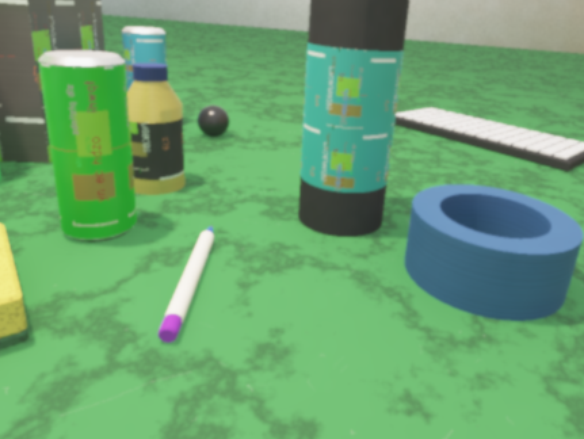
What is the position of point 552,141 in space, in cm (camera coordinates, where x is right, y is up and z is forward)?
(38.4, 11.4, 64.6)

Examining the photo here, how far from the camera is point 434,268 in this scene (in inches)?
11.94

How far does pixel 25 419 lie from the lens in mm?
219

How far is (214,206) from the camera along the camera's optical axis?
42.9 cm

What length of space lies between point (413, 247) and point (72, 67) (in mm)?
256

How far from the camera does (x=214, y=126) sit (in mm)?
614

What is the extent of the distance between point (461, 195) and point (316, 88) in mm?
140

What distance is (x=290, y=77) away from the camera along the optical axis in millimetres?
1186

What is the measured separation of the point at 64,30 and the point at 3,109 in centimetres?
11.0

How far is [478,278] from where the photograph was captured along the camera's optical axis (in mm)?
283

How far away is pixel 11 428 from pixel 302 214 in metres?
0.24

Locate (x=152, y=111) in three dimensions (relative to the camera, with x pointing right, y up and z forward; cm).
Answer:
(-12.2, 9.6, 41.4)

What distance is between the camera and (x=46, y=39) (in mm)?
484

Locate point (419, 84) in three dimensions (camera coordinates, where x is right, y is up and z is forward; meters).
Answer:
(0.351, 0.368, 1.217)

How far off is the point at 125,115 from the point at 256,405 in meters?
0.22

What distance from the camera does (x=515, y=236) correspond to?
35.1cm

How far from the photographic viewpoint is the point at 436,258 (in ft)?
0.98
